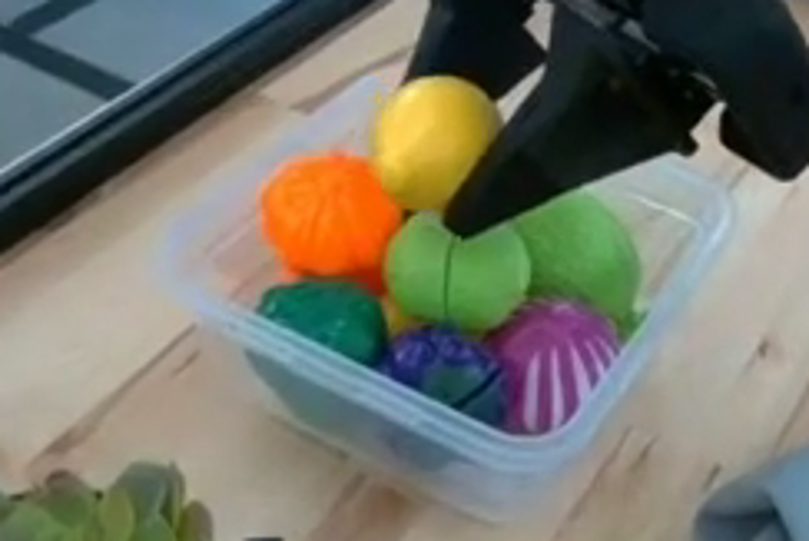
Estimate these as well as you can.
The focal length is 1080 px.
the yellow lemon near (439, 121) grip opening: 3.4 cm
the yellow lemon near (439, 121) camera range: 33.2 cm
